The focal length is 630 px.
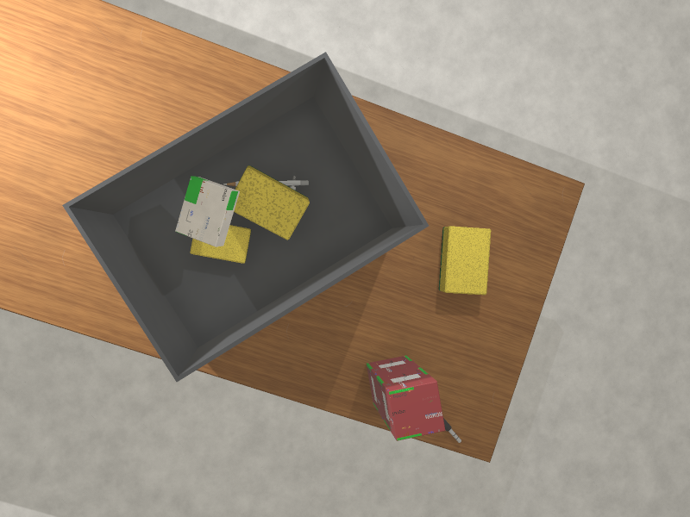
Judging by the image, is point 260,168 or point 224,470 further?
point 224,470

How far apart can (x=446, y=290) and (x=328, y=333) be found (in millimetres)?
205

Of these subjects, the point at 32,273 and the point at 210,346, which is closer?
the point at 210,346

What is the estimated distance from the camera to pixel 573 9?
176.4 cm

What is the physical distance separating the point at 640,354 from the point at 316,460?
97.2 cm

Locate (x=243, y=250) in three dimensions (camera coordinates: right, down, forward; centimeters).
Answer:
(-15.8, -1.3, 98.4)

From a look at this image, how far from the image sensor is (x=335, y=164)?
1.026 m

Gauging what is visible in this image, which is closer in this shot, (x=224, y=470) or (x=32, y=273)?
(x=32, y=273)

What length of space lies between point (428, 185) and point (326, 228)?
0.185m

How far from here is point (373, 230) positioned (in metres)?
1.036

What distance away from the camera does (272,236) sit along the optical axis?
3.337 feet

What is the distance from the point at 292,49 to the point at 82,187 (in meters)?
0.867

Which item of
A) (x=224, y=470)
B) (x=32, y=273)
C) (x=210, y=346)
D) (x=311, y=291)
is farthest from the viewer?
(x=224, y=470)

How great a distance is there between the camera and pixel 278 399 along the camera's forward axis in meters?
1.696

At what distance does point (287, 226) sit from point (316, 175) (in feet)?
0.345

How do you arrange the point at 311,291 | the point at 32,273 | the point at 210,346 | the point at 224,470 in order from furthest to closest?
1. the point at 224,470
2. the point at 32,273
3. the point at 210,346
4. the point at 311,291

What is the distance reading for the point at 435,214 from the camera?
3.446 ft

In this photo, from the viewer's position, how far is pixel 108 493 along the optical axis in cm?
165.1

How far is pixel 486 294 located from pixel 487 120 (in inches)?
33.88

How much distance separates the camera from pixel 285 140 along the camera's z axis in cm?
101.6

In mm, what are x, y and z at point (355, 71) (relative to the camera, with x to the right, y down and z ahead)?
(29, -506, 1698)

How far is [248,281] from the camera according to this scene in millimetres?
1015

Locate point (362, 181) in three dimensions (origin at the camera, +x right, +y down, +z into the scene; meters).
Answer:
(0.029, -0.127, 1.032)
